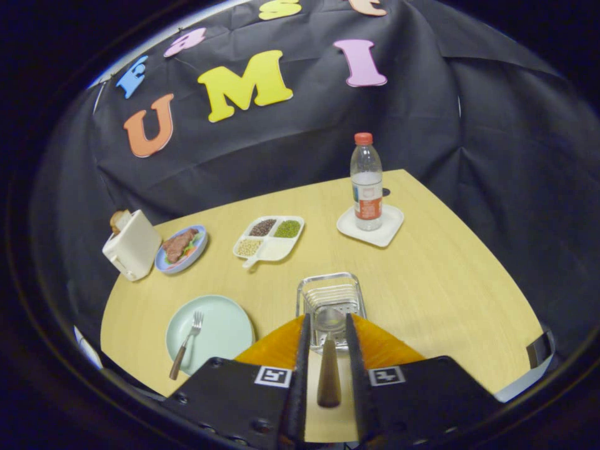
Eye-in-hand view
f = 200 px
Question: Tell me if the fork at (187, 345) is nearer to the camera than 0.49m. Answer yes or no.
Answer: yes

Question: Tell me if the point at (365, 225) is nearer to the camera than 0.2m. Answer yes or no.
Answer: no

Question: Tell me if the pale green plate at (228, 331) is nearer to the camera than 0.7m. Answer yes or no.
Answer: yes

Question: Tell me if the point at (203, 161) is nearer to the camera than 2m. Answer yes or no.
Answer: yes

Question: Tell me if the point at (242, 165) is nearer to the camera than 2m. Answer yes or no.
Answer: yes

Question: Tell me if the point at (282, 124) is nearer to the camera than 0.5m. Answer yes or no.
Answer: no

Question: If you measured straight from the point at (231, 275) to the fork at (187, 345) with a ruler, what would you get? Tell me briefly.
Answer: Around 0.209m, point to point.

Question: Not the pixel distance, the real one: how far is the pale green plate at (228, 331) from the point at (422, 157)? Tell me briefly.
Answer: About 0.977m, straight-line.

